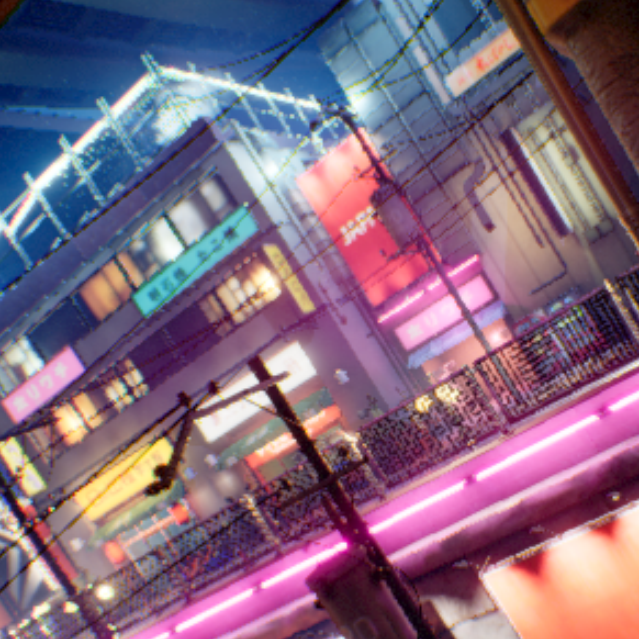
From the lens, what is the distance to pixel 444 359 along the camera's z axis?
2616 cm

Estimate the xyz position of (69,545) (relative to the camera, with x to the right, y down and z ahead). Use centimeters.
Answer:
(-998, 952, 3078)

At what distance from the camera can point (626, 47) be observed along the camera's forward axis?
6.25 meters

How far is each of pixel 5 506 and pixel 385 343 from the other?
22.4 meters

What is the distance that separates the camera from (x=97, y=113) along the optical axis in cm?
5206

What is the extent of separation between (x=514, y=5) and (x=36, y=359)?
89.0 ft

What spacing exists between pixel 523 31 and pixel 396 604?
675cm

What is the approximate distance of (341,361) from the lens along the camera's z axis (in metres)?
23.3

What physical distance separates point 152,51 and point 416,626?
127 feet

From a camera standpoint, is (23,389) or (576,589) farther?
(23,389)

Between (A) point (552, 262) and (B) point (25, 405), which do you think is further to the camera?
(B) point (25, 405)

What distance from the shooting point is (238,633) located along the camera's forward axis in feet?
41.4

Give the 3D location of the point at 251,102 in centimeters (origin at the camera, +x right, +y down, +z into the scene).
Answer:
(-425, -1530, 5437)

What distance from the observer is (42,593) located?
3599 cm

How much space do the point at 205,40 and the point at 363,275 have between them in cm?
2515

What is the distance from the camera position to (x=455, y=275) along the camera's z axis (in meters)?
23.4

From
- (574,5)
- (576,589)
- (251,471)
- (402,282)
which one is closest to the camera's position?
(574,5)

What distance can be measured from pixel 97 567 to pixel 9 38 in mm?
23191

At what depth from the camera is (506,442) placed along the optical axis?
33.3 ft

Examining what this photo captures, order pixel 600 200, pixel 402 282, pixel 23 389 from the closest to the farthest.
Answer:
pixel 600 200 < pixel 402 282 < pixel 23 389

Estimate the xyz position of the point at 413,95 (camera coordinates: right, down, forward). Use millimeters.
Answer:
(3073, -6755, 22139)

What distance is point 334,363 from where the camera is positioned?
23.5 m

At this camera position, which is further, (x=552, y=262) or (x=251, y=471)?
(x=251, y=471)
